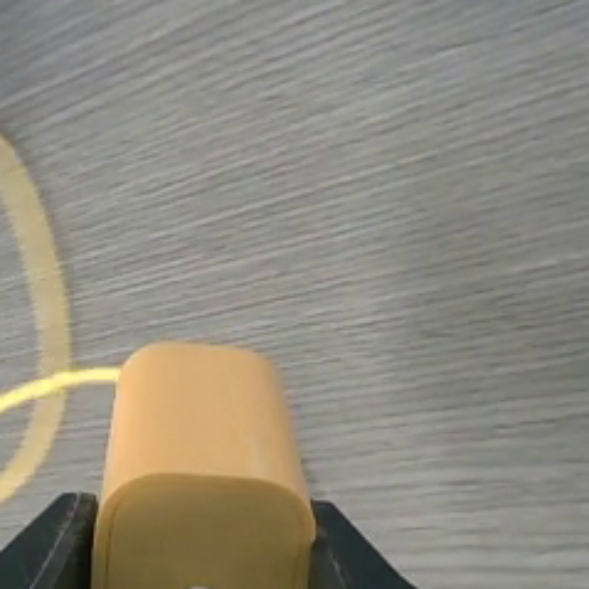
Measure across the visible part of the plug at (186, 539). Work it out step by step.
True span ≈ 2.6 cm
Opposite edges: (96, 528), (309, 555)
Apparent span = √((309 − 96)² + (555 − 528)²) = 215 px
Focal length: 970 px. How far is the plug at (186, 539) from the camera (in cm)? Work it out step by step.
Depth = focal length × true span ÷ apparent span = 970 × 2.6 ÷ 215 = 11.7 cm
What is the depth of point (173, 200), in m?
0.27
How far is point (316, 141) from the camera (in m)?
0.24
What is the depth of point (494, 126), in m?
0.22
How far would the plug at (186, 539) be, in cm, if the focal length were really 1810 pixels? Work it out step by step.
Depth = focal length × true span ÷ apparent span = 1810 × 2.6 ÷ 215 = 21.9 cm
